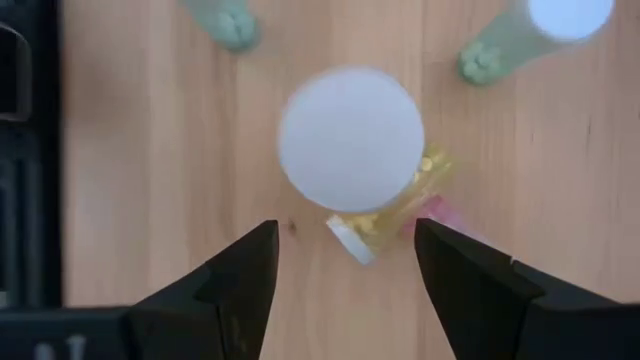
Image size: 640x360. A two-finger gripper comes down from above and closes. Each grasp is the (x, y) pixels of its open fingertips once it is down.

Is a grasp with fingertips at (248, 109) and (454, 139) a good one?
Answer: Yes

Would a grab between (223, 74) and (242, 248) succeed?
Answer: No

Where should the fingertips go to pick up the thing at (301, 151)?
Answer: [[278, 98], [416, 197]]

